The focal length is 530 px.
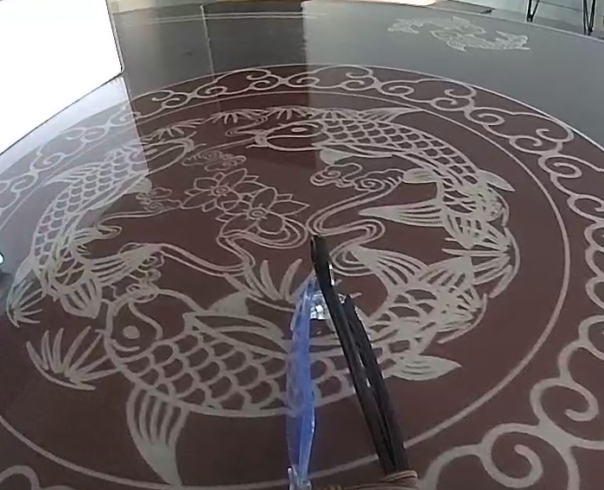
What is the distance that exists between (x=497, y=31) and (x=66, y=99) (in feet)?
1.117

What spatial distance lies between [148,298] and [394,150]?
0.421ft

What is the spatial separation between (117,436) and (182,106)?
231 millimetres

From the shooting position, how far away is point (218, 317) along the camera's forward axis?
0.559 feet

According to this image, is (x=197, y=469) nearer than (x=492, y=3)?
Yes

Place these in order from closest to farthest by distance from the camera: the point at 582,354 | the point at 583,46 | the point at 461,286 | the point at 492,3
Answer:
the point at 582,354, the point at 461,286, the point at 583,46, the point at 492,3

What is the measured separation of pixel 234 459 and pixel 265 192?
0.405 ft

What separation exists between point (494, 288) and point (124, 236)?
5.79 inches

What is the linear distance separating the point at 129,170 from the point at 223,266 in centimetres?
10.7

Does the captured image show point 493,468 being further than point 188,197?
No

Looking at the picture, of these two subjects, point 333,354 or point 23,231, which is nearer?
point 333,354

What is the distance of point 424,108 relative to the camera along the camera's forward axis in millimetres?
278

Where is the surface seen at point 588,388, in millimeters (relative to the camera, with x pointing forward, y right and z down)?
(130, 80, 38)

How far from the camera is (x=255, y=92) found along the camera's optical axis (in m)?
0.321

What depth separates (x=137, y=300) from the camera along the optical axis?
18.4 cm

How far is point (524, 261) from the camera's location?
0.571 feet

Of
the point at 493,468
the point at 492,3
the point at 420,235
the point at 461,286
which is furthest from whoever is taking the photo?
the point at 492,3

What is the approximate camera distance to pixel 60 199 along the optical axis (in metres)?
0.256

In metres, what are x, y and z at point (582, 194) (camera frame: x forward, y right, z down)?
(0.205, 0.117, -0.027)

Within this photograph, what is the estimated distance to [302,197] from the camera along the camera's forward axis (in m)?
0.218

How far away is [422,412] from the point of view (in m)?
0.132

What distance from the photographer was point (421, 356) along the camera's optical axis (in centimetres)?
14.7

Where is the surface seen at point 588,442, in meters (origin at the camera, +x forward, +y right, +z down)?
(0.117, 0.074, 0.049)
